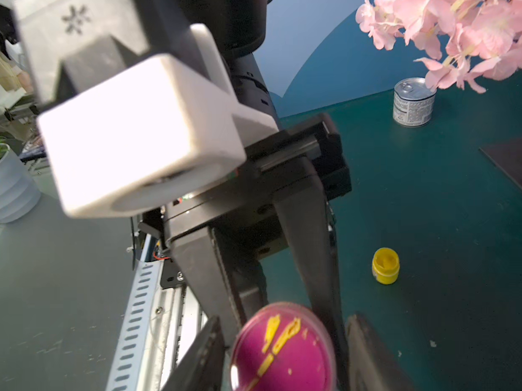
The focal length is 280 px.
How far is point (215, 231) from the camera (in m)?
0.133
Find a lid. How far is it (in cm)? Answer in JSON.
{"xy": [412, 89], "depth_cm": 57.6}
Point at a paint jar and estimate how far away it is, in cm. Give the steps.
Location: (283, 356)
Edge pixels: (230, 373), (334, 369)
Span in pixels = √((334 − 230)² + (373 − 369)²) = 104 px
Physical span ≈ 3.0 cm
Distance = focal length × physical span ÷ span in pixels = 280 × 3.0 ÷ 104 = 8.1 cm
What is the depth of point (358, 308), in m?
0.363
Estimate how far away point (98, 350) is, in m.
0.388
